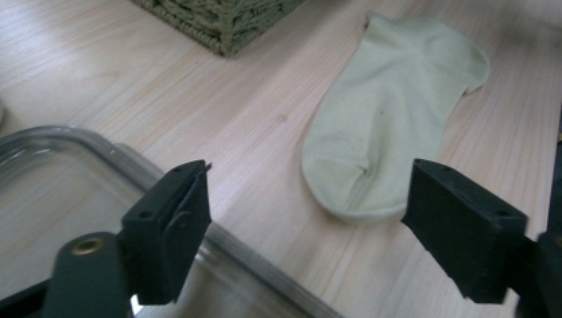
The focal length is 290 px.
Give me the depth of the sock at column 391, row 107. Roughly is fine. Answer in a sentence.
It's 18 centimeters away.
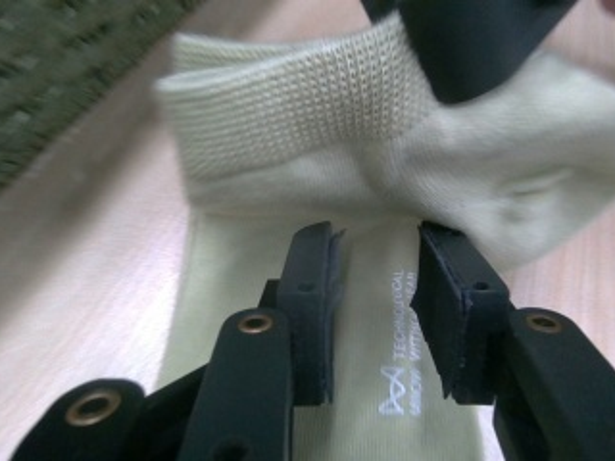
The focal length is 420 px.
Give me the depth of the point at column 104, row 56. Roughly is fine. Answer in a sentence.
It's 14 centimeters away.
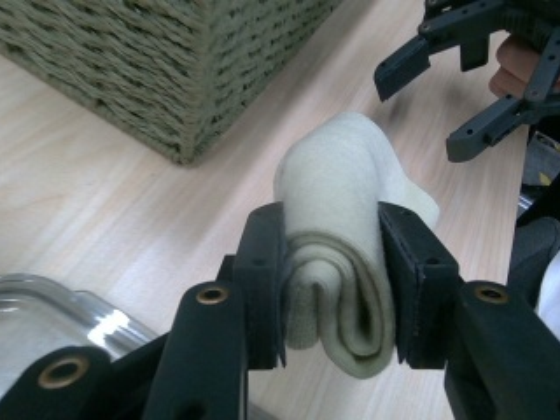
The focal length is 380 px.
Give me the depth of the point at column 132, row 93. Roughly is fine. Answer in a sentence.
It's 18 centimeters away.
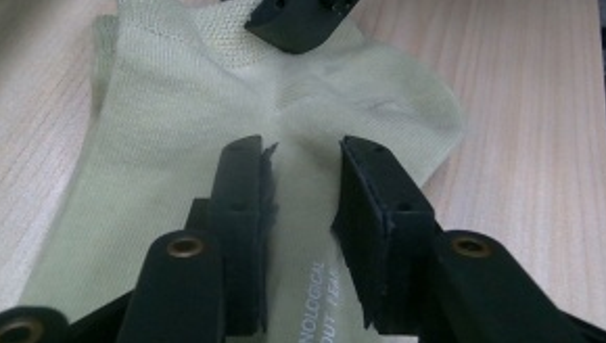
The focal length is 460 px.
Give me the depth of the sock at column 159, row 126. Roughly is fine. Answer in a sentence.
It's 10 centimeters away.
